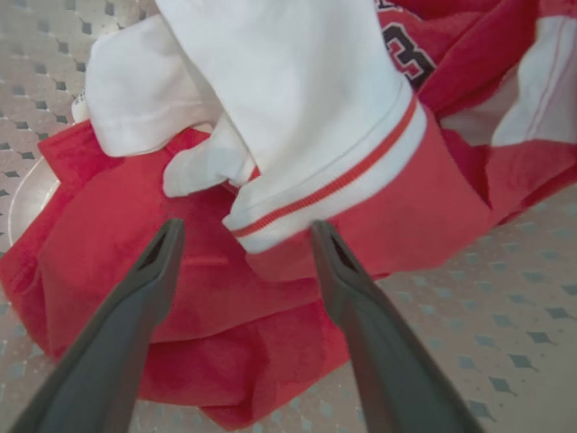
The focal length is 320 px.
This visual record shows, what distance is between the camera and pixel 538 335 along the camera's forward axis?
5.70 inches

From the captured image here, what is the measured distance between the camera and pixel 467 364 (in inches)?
6.04

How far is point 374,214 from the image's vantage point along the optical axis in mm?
112

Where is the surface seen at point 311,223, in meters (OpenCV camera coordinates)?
(0.008, 0.002, 0.110)

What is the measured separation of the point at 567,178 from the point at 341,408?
144 mm

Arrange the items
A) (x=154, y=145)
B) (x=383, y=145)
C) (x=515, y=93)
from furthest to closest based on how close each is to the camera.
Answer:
(x=154, y=145), (x=515, y=93), (x=383, y=145)

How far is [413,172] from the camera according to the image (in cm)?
10.8

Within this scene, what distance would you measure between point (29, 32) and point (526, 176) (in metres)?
0.186

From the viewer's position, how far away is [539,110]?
12.3cm

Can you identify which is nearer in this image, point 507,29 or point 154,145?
point 507,29

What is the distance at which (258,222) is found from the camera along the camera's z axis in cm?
11.2

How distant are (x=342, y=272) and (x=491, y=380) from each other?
0.339ft

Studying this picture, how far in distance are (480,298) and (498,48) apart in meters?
0.115

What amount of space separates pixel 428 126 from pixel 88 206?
0.136 meters

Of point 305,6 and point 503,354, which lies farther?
point 503,354

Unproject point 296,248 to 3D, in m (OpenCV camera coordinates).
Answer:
(0.003, 0.011, 0.114)

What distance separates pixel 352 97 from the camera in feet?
0.340

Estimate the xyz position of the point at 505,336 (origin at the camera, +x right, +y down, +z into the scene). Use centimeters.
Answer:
(9.5, 5.3, 15.3)

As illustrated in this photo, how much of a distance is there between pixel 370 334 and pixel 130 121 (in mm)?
128

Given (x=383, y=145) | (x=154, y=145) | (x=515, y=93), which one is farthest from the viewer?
(x=154, y=145)

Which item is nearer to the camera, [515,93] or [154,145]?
[515,93]

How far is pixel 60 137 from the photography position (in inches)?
5.20

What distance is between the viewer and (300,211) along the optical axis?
0.361ft
